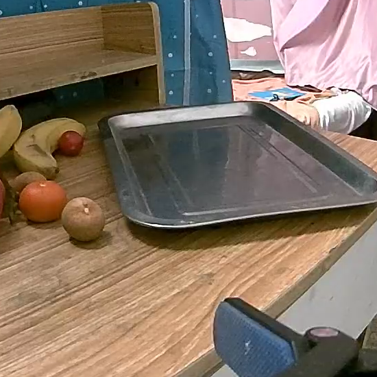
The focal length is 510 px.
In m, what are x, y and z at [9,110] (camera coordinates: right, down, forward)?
(-0.164, -0.074, 0.446)

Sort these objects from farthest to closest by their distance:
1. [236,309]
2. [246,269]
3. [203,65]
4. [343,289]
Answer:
[203,65]
[343,289]
[246,269]
[236,309]

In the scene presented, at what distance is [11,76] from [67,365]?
42.7 cm

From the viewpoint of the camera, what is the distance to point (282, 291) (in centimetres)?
26.6

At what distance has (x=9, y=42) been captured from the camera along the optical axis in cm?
59.2

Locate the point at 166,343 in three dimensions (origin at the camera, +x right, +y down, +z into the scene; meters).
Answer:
(-0.008, 0.070, 0.225)

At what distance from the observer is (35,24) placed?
24.33 inches

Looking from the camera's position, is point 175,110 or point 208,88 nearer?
point 175,110

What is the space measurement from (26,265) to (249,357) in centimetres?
20.7

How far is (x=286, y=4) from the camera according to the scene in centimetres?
251.0

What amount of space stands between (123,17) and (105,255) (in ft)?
1.50

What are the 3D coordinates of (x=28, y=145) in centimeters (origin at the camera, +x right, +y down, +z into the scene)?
(-14.0, -3.9, 43.1)

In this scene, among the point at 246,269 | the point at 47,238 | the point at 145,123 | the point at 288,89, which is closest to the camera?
the point at 246,269

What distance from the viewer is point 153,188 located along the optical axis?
15.83 inches

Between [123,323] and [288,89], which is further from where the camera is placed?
[288,89]

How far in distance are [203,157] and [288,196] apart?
4.34 inches

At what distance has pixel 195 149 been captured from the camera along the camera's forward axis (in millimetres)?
487

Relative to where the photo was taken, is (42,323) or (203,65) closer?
(42,323)

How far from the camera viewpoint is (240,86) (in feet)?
7.53

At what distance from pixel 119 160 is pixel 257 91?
72.78 inches

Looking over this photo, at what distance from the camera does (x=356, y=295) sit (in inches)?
15.35

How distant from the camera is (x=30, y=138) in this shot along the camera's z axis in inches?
17.26

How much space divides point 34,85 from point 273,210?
0.32 m
